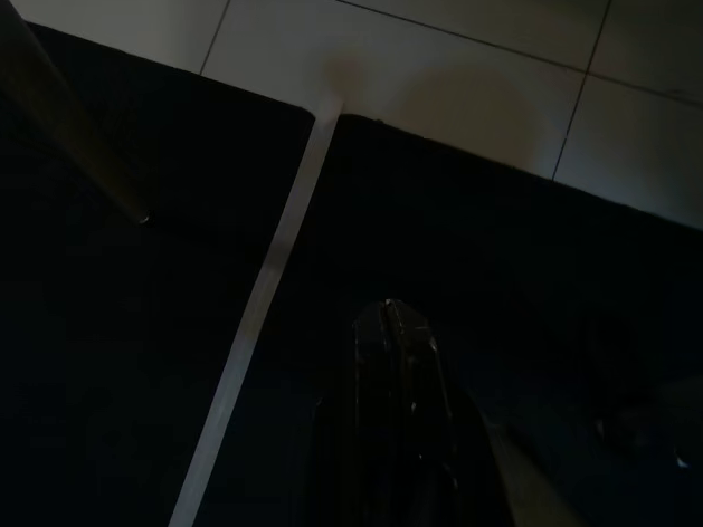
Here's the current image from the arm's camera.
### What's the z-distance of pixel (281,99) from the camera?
71 centimeters

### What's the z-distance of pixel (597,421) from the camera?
63 centimeters

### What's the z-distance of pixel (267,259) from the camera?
68 centimeters

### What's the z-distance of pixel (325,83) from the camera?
71 centimeters

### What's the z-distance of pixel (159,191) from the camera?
70 centimeters

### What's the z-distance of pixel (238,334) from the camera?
67 centimeters

